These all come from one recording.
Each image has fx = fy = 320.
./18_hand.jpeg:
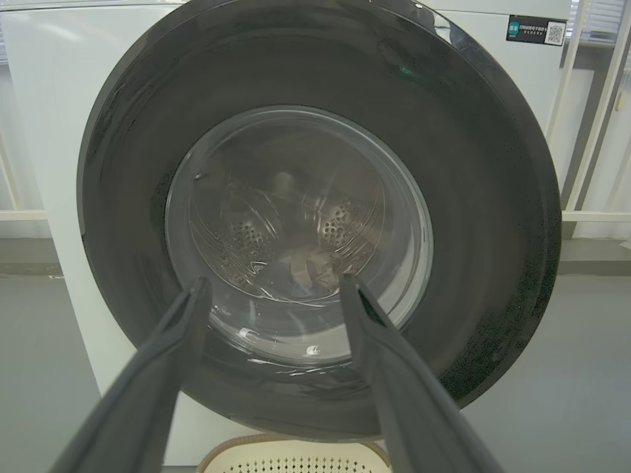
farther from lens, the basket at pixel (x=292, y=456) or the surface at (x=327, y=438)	the basket at pixel (x=292, y=456)
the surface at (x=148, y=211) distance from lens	33.8cm
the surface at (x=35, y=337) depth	76.2cm
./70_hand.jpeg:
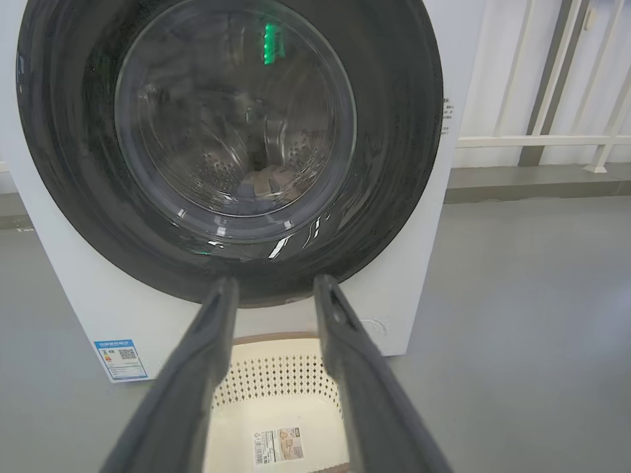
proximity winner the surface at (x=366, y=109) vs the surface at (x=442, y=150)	the surface at (x=366, y=109)
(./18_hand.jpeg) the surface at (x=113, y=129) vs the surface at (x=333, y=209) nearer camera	the surface at (x=113, y=129)
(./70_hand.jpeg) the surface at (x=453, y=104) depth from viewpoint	40.0cm
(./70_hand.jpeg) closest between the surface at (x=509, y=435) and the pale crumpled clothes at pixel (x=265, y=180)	the pale crumpled clothes at pixel (x=265, y=180)
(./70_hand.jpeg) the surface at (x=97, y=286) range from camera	43.6cm
